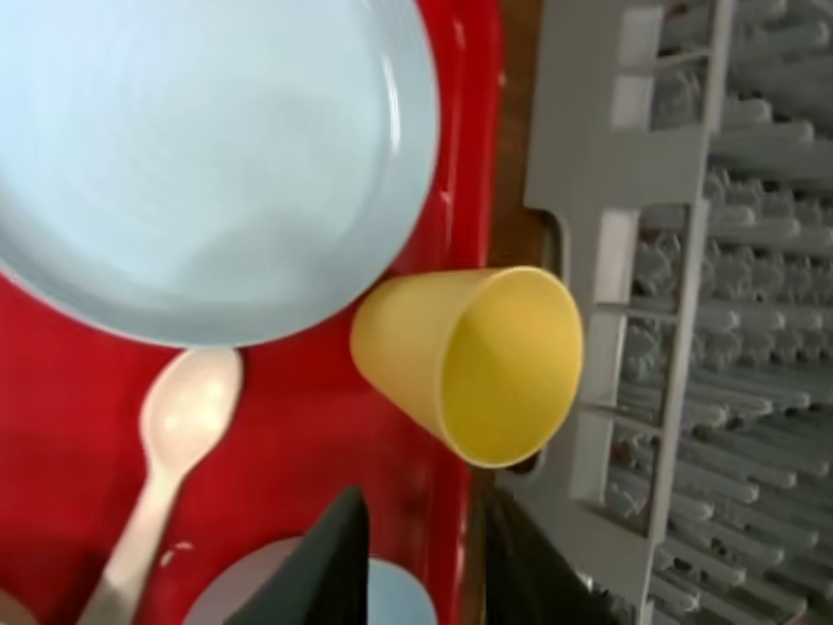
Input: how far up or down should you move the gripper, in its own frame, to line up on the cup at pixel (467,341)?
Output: 6.0 cm down.
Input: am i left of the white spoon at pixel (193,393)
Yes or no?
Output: No.
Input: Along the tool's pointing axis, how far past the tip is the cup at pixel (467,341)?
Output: 17.0 cm.
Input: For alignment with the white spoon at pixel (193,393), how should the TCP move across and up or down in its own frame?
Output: 9.1 cm left, then 5.1 cm down.
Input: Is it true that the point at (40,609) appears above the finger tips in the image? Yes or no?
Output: No.
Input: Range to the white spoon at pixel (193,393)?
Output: 21.7 cm.
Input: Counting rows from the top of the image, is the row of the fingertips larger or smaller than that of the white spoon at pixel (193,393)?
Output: Larger.
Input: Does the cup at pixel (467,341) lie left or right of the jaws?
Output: Right.
